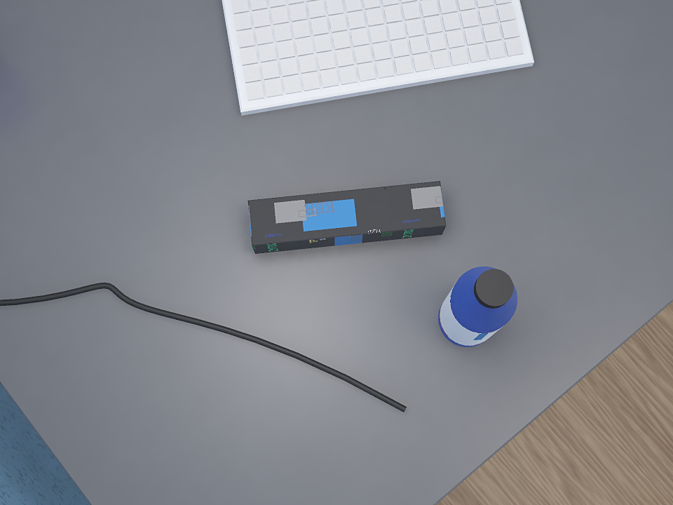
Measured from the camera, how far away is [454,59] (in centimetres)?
99.3

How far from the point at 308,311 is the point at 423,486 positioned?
0.650 ft

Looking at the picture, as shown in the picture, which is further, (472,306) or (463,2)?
(463,2)

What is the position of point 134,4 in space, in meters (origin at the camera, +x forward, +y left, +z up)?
(1.025, 0.210, 0.258)

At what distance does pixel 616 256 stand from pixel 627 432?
99.4 centimetres

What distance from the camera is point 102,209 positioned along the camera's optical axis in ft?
3.213

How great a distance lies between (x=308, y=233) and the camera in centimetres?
93.4

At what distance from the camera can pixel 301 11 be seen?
1004 millimetres

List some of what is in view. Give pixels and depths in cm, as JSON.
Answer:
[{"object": "keyboard", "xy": [366, 46], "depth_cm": 100.0}]

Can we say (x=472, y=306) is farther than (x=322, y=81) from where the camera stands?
No

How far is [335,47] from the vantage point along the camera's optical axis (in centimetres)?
99.6

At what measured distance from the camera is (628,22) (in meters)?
1.019

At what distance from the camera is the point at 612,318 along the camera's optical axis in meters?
0.955

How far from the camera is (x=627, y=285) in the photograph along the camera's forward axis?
3.156 ft

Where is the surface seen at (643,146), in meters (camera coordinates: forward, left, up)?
(0.991, -0.309, 0.106)

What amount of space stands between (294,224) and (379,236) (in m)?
0.083

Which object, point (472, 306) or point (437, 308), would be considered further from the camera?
point (437, 308)

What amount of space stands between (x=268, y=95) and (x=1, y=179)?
0.281 metres
